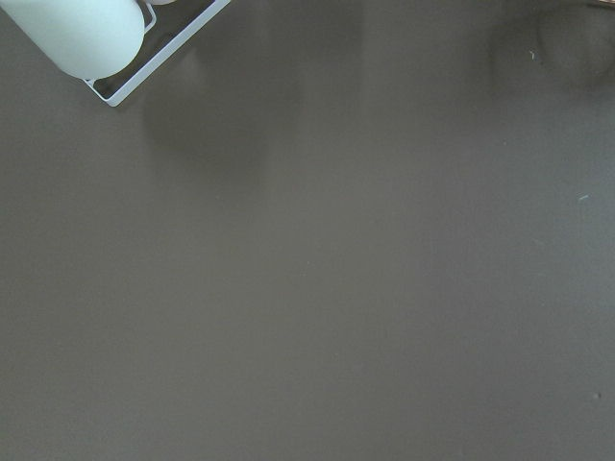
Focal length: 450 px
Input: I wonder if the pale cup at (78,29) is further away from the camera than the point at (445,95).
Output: No.
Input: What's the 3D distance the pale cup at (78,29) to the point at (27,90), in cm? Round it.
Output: 17 centimetres.
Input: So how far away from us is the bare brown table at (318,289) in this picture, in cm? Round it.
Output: 39 centimetres.
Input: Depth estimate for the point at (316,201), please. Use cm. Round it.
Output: 40 centimetres.
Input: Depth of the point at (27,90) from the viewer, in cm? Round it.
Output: 41 centimetres.
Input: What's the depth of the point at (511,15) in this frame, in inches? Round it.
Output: 16 inches.
